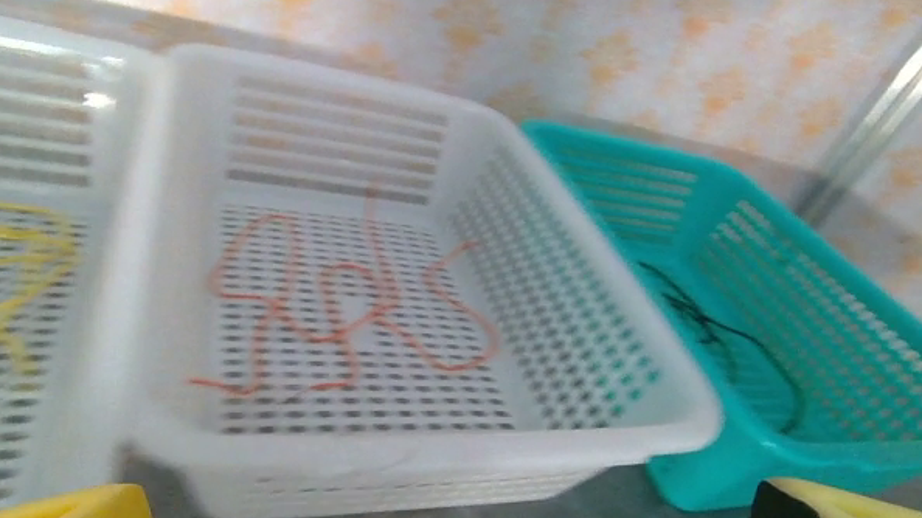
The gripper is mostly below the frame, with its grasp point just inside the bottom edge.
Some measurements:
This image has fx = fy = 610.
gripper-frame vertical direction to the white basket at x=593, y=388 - Down.
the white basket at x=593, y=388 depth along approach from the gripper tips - 21.9 cm.
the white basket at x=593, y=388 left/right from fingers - 8.3 cm right.
